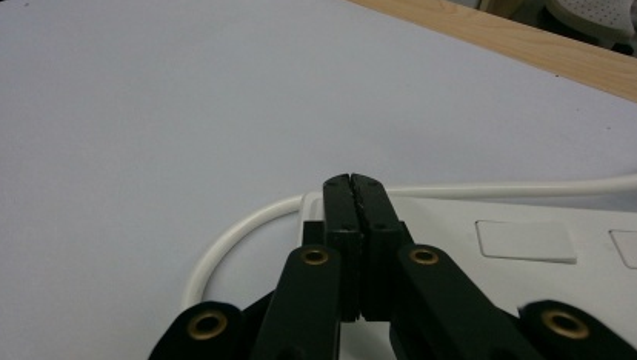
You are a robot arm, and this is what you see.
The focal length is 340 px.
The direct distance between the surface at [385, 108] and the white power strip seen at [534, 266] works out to 4.6 inches.
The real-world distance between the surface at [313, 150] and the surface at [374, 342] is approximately 4.1 inches.
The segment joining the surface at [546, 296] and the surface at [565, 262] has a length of 0.6 inches.
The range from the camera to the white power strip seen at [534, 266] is 4.1 inches.
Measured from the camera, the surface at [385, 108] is 7.6 inches away.
